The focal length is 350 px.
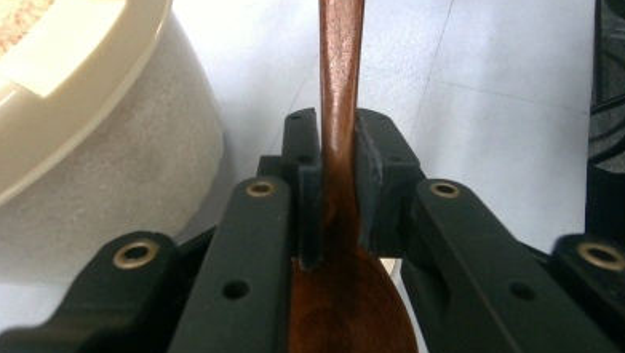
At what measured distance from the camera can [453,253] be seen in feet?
0.21

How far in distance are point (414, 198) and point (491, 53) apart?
0.24 meters

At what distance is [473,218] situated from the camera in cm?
7.2

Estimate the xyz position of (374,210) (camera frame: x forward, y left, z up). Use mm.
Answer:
(88, -16, -8)

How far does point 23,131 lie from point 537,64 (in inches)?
12.12

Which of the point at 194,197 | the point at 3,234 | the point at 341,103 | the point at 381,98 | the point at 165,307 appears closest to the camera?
the point at 165,307

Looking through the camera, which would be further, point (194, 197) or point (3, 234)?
point (194, 197)

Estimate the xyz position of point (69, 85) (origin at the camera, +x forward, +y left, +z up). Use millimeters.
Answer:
(101, 72, 27)

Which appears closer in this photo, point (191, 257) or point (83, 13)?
point (191, 257)

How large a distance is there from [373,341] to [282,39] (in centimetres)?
26.8

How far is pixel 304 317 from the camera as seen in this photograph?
0.320 feet

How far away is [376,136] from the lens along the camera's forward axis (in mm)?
96

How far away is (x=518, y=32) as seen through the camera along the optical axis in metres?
0.28

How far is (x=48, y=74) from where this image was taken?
0.10m

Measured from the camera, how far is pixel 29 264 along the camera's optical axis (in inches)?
5.85

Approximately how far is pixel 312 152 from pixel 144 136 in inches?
3.62

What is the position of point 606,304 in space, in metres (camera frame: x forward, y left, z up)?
(0.055, -0.047, -0.020)

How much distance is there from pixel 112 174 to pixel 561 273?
15.1cm

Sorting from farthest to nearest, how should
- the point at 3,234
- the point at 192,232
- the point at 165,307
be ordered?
the point at 192,232, the point at 3,234, the point at 165,307

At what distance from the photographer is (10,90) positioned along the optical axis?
0.09 metres

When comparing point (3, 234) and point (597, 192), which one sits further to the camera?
point (597, 192)

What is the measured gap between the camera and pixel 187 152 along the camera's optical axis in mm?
182

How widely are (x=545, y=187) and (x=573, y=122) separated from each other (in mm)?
57
